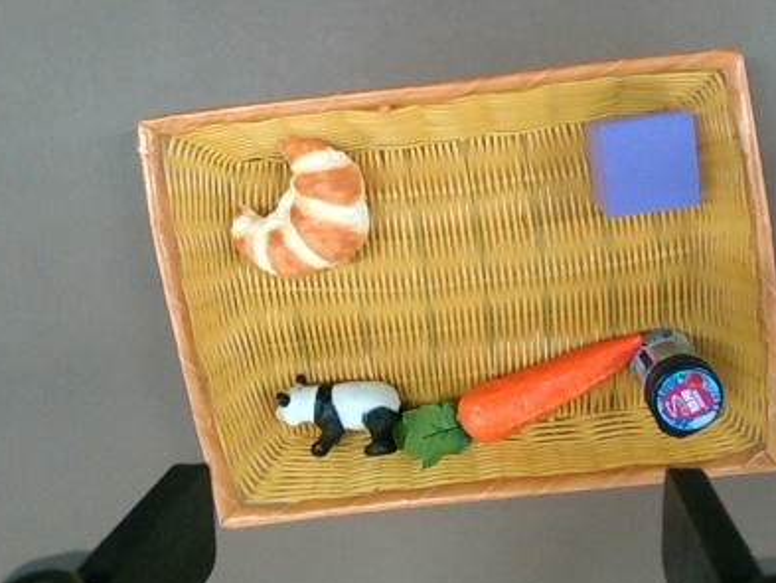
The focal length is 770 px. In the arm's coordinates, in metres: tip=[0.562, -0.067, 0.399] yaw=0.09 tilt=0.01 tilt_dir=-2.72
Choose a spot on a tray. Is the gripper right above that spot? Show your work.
Tray: at (490, 269)
Where the gripper would land: (478, 259)
Offset right in the image ≈ 0.008 m
Offset up in the image ≈ -0.008 m
Image right, in the arm's axes = (cos(yaw), sin(yaw)) = (cos(0.09), sin(0.09)) = (0.996, 0.090)
Image up, in the arm's axes = (-sin(yaw), cos(yaw)) = (-0.090, 0.996)
Move = offset right · image right + offset up · image up = 0.008 · (0.996, 0.090) + (-0.008) · (-0.090, 0.996) = (0.009, -0.007) m
New position = tip + move = (0.562, -0.067) + (0.009, -0.007) = (0.571, -0.074) m
Distance to move = √(0.009² + (-0.007)²) = 0.011 m
Lined up (within 0.02 m)? 0.011 < 0.02, so yes
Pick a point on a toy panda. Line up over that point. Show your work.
Toy panda: at (368, 404)
Where the gripper would land: (478, 259)
Offset right in the image ≈ -0.080 m
Offset up in the image ≈ -0.098 m
Image right, in the arm's axes = (cos(yaw), sin(yaw)) = (cos(0.09), sin(0.09)) = (0.996, 0.090)
Image up, in the arm's axes = (-sin(yaw), cos(yaw)) = (-0.090, 0.996)
Move = offset right · image right + offset up · image up = -0.080 · (0.996, 0.090) + (-0.098) · (-0.090, 0.996) = (-0.071, -0.105) m
New position = tip + move = (0.562, -0.067) + (-0.071, -0.105) = (0.491, -0.172) m
Distance to move = √((-0.071)² + (-0.105)²) = 0.127 m
Lined up before the move (within 0.02 m)? 0.127 ≥ 0.02, so no
